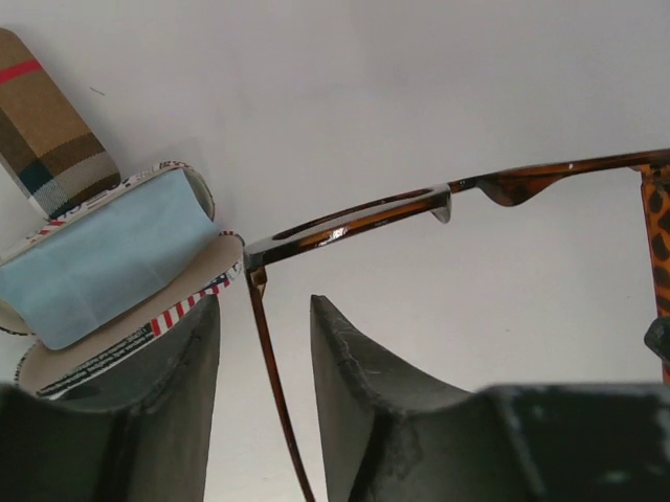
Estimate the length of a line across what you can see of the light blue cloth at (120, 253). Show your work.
Physical size ≈ 13.6 cm
Edge pixels: (19, 315), (200, 205)
Size in pixels = sqrt((200 - 19)^2 + (315 - 205)^2) = 212 px
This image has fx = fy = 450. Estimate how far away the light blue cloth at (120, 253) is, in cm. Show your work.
Distance from the camera = focal length * physical size / size in pixels = 450 * 13.6 / 212 = 28.9 cm
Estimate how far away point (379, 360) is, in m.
0.091
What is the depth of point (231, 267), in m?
0.268
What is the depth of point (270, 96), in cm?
34.2
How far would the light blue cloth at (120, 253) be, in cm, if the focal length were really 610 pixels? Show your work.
Distance from the camera = focal length * physical size / size in pixels = 610 * 13.6 / 212 = 39.1 cm
